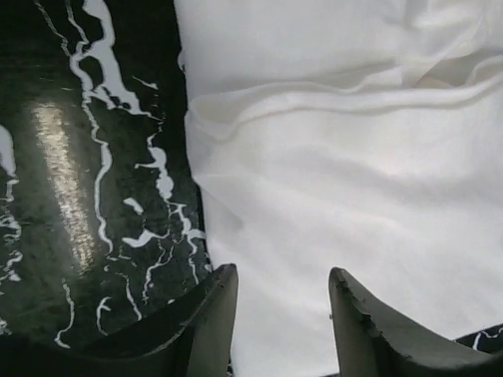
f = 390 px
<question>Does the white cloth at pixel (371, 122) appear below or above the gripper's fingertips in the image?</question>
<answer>above</answer>
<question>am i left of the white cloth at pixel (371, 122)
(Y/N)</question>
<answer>Y</answer>
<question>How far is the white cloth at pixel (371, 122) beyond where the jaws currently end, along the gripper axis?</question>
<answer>~8.4 centimeters</answer>
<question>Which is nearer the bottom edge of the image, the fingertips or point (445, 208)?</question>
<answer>the fingertips</answer>
